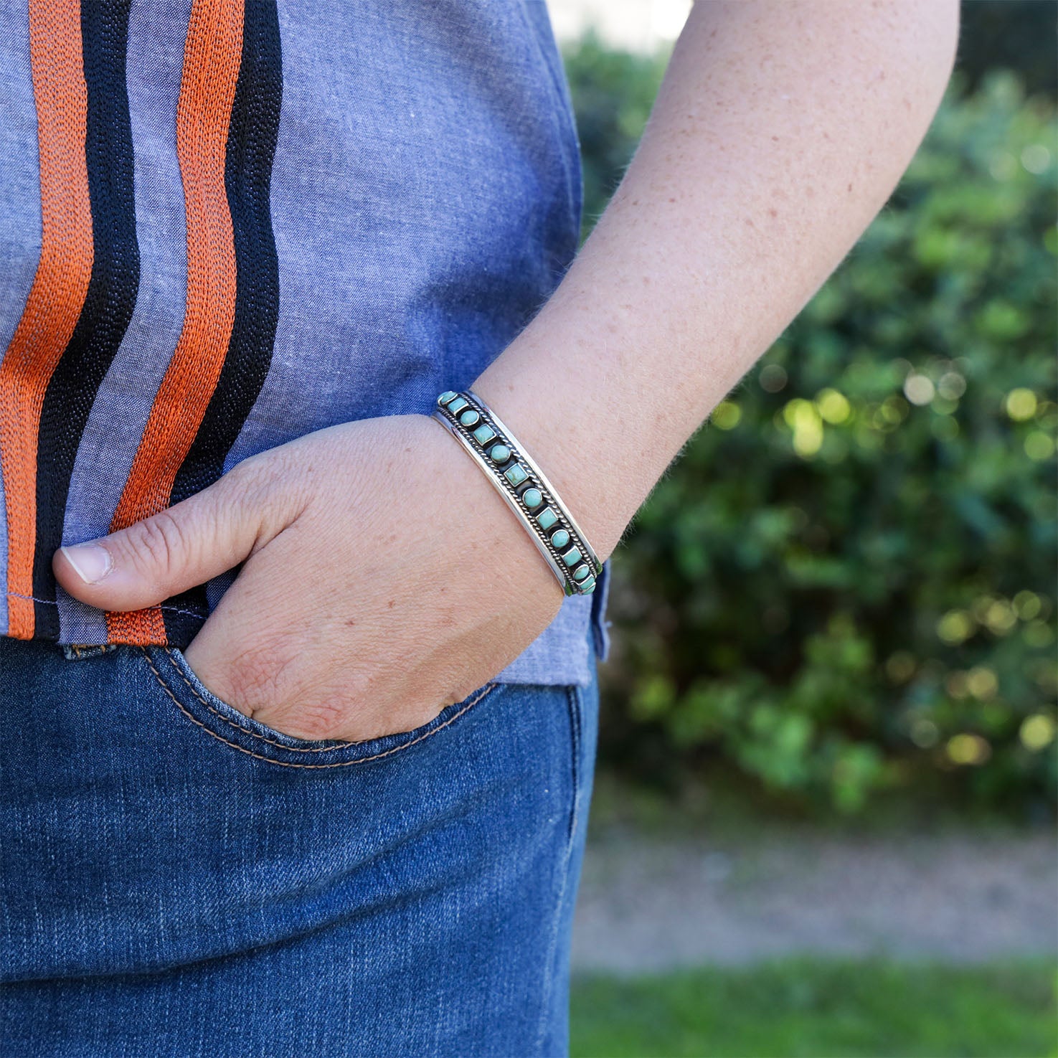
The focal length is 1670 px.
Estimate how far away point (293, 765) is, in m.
0.40
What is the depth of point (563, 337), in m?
0.41
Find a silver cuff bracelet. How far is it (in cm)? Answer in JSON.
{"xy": [521, 489], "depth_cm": 40.4}
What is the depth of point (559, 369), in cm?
41.1
